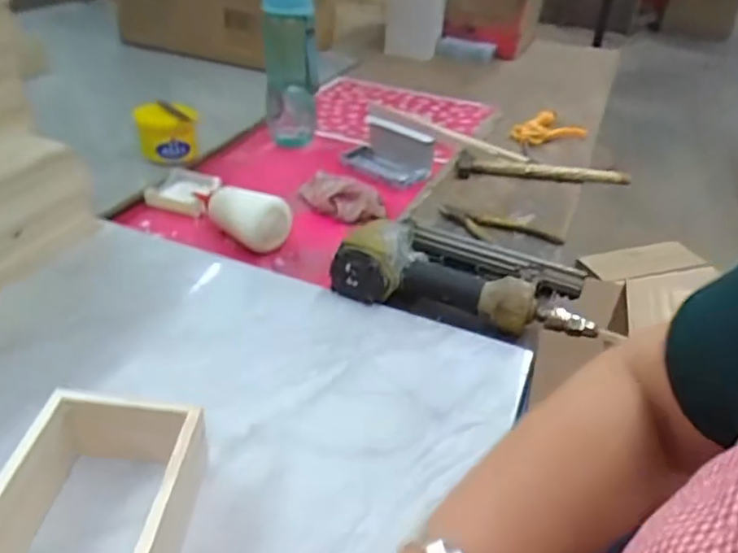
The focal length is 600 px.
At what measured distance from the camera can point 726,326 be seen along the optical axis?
0.256m

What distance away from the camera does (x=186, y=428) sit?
392 millimetres

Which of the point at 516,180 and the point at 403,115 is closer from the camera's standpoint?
the point at 516,180

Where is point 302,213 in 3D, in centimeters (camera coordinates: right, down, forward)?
(-8.5, -8.0, 76.5)

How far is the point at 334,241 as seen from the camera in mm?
698

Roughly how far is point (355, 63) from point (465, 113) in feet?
1.460

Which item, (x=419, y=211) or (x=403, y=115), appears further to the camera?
(x=403, y=115)

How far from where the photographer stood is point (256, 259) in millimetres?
691

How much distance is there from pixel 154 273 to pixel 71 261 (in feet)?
0.274

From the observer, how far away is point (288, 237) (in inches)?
27.63

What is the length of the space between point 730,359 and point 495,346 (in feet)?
1.026

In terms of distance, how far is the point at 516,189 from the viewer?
2.751 ft

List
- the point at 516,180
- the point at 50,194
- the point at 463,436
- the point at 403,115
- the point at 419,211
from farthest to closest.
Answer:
the point at 403,115 > the point at 516,180 > the point at 419,211 > the point at 50,194 > the point at 463,436

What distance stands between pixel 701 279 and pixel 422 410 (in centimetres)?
105.6

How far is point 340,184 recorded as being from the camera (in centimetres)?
75.8

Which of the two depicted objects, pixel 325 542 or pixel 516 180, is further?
pixel 516 180

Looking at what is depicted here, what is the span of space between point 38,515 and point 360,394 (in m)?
0.236

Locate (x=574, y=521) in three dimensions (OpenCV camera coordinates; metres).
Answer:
(0.098, 0.117, 0.286)

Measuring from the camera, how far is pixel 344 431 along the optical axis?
46.1 centimetres

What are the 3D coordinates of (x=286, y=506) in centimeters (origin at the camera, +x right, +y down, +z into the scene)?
(-5.6, 15.6, 40.8)

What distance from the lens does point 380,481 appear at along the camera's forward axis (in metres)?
0.431

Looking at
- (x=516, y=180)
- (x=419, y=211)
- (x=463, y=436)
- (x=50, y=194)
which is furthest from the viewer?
(x=516, y=180)

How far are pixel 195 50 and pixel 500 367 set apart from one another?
101.2 cm
